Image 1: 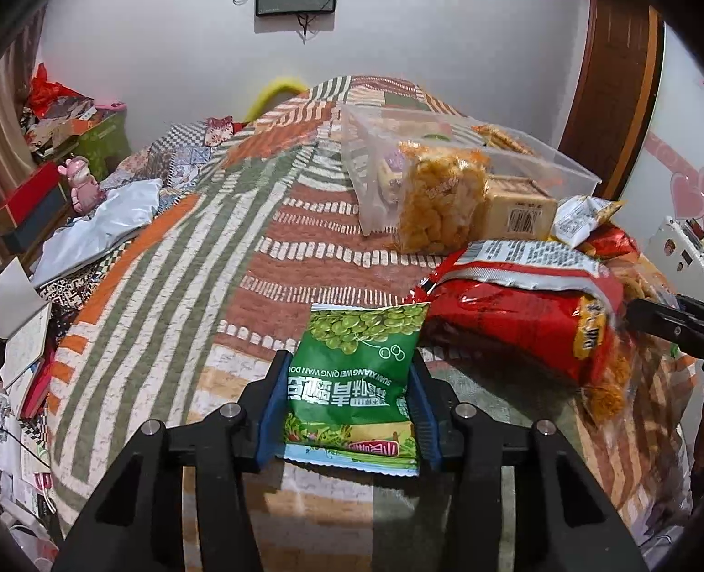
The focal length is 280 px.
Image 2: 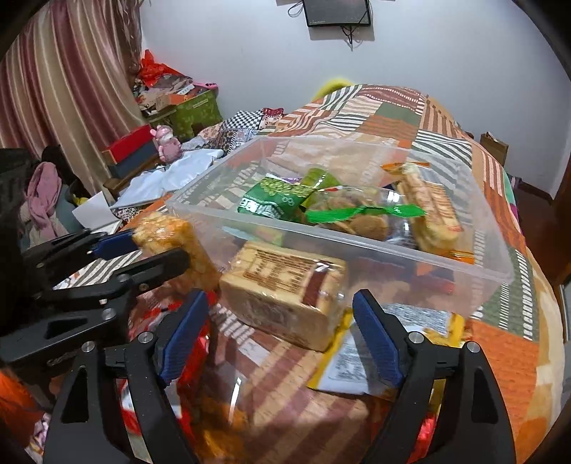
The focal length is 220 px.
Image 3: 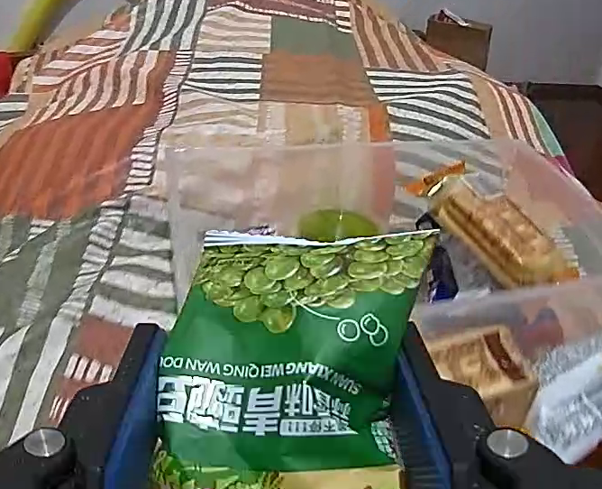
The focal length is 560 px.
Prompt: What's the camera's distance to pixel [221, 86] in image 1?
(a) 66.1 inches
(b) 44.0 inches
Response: b

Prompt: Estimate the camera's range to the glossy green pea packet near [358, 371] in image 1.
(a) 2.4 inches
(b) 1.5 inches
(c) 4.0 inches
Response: c

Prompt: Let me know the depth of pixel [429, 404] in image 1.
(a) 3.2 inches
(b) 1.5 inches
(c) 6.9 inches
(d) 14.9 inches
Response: a

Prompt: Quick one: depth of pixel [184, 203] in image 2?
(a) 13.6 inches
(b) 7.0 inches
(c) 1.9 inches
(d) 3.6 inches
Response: b

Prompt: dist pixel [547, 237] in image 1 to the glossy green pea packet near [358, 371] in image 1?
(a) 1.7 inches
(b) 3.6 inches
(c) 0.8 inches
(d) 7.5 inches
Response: d

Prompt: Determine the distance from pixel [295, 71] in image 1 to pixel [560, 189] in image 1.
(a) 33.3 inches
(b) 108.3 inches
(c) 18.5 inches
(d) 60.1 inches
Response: d

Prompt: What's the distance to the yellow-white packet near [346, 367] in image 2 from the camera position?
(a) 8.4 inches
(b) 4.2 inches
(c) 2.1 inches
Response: b

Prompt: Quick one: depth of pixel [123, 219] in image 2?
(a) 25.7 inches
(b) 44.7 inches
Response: a

